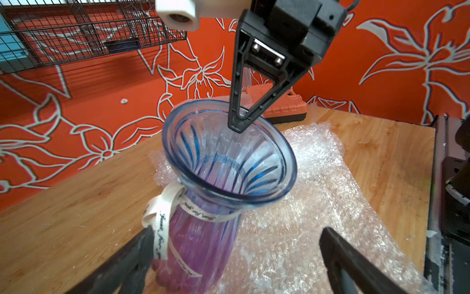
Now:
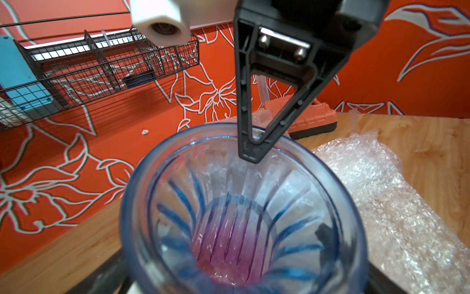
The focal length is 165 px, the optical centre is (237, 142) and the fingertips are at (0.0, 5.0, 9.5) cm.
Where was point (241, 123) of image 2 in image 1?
[232, 102]
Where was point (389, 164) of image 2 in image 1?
[334, 148]
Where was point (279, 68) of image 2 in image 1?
[263, 67]
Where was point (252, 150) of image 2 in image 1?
[237, 123]
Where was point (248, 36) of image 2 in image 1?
[245, 42]
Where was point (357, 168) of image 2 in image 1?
[311, 149]
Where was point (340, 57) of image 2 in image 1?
[302, 69]
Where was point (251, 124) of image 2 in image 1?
[239, 105]
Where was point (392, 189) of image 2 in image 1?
[334, 166]
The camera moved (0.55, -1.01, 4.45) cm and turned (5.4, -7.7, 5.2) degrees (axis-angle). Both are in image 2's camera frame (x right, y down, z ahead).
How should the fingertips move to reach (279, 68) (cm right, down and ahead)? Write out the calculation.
Match in image 1: (263, 67)
Lens distortion: small, but non-square pixels can throw off triangulation
Depth ~ 9.5 cm
Right of the camera ~ 2.4 cm
Down from the camera ~ -4.0 cm
Offset = (right, down, depth) - fingertips = (2.4, -4.0, 9.5) - (0.0, 5.0, 9.5) = (2.4, -9.0, 0.0) cm
Is that point where the fingertips would close? no
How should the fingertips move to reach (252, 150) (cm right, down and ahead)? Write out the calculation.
Match in image 1: (237, 123)
Lens distortion: small, but non-square pixels can throw off triangulation
Depth ~ 10.5 cm
Right of the camera = (x - centre x) * depth / focal length = (252 - 237) * 10.5 / 165 = 1.0 cm
Down from the camera = (y - centre y) * depth / focal length = (150 - 142) * 10.5 / 165 = 0.5 cm
Offset = (right, down, depth) - fingertips = (1.0, 0.5, 10.5) - (0.0, 5.0, 9.5) = (1.0, -4.5, 1.0) cm
Is that point where the fingertips would close? no
